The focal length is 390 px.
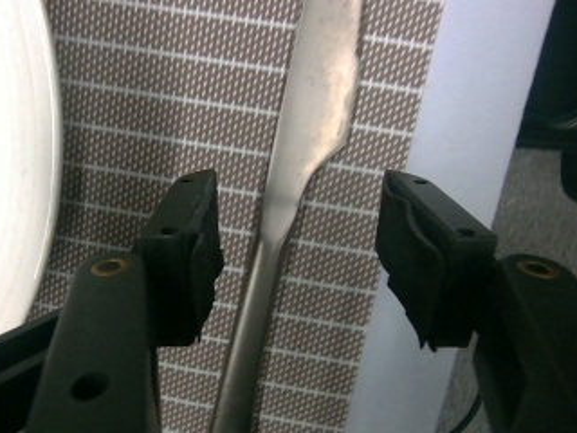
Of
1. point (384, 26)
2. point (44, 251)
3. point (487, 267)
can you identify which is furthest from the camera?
point (384, 26)

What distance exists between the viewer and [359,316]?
0.445 ft

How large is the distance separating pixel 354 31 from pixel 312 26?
0.012 meters

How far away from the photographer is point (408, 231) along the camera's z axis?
0.281ft

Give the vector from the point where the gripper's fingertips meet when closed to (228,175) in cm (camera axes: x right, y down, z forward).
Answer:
(-2.5, -1.5, 1.5)

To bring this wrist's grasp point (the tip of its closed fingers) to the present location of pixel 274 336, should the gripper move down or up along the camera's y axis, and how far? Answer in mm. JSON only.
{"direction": "down", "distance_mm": 40}

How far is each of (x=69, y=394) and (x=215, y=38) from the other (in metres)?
0.104

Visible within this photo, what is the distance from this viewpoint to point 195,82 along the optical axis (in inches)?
4.77

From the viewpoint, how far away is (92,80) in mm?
122

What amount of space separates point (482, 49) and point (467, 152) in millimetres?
30

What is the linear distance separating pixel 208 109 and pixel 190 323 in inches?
2.81

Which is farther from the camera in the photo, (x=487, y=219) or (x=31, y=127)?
(x=487, y=219)

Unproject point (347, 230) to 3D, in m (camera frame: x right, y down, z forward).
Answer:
(0.019, 0.004, 0.130)

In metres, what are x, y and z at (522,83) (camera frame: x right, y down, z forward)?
(0.070, -0.040, 0.120)

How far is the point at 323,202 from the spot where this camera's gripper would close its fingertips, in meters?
0.019

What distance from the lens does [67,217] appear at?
13.1cm

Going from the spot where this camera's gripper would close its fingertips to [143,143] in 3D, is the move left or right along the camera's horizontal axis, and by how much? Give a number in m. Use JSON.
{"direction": "left", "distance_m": 0.052}

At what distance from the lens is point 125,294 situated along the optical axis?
0.065m

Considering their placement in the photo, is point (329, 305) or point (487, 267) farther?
point (329, 305)

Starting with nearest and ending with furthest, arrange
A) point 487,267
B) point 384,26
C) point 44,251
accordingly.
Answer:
point 487,267 < point 44,251 < point 384,26

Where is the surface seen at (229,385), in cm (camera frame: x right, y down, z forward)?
(-2.1, 6.0, 13.7)

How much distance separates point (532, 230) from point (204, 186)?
0.990m

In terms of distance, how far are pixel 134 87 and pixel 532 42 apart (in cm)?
12.1

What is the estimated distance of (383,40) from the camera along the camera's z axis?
11.8 cm

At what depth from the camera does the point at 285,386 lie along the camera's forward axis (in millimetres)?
140

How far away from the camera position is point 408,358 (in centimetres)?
13.8

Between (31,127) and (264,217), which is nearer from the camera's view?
(31,127)
